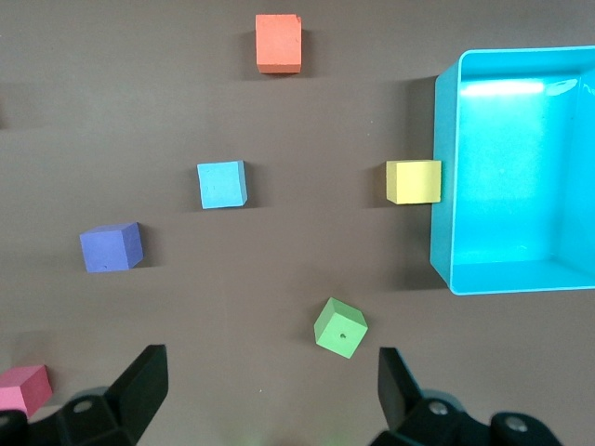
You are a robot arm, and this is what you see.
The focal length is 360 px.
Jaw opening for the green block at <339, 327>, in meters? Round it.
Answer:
0.07
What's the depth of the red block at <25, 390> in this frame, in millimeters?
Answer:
561
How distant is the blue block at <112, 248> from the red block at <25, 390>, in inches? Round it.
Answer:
11
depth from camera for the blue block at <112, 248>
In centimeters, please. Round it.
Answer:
52
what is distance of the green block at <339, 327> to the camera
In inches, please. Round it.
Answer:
22
